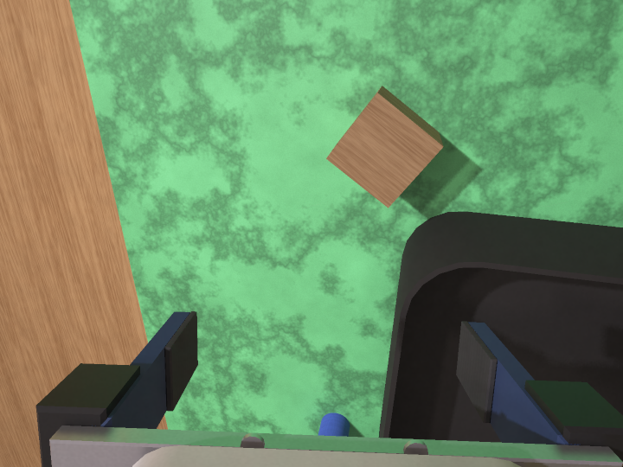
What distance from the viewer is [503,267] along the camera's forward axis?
10.69 inches

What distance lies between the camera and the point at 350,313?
0.41 meters

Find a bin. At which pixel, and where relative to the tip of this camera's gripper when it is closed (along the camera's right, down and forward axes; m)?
[512, 306], offset (0.151, 0.017, 0.199)

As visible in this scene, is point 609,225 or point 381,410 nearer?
point 609,225

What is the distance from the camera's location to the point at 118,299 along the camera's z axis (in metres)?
1.26

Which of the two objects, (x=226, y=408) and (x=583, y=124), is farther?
(x=226, y=408)

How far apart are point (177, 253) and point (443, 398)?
264 millimetres

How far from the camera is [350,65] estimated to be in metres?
0.33

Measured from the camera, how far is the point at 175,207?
0.40m

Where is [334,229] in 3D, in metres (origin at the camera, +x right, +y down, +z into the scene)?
(0.018, -0.003, 0.379)

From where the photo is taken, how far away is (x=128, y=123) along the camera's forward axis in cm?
37.9

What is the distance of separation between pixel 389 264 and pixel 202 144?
17.6cm

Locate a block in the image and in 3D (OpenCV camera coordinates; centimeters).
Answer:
(386,147), at (4.7, -5.4, 29.6)

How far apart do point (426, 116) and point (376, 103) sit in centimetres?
6.2

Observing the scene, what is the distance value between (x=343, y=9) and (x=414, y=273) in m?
0.18

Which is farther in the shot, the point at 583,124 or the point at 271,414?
the point at 271,414

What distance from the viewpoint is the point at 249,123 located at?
360 mm

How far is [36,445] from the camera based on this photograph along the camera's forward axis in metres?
1.55

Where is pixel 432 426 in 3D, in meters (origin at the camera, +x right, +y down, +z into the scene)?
(0.109, 0.175, 0.429)
